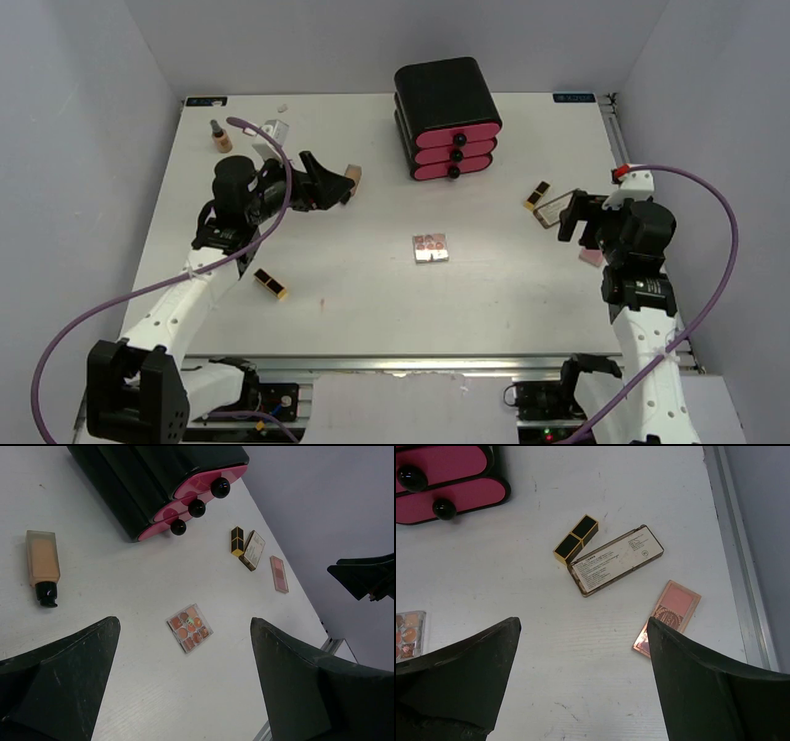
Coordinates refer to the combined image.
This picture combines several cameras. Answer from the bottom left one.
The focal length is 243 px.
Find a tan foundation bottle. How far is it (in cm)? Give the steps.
Position in the image: (43, 563)
Opposite edges: (40, 531), (48, 607)
Size in pixels = sqrt((48 - 40)^2 + (607 - 531)^2) = 76 px
Actual size: about 10.0 cm
Depth = focal length * actual size / size in pixels = 243 * 10.0 / 76 = 32.0 cm
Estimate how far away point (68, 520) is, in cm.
37.0
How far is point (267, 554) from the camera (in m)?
0.686
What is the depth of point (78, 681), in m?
0.100
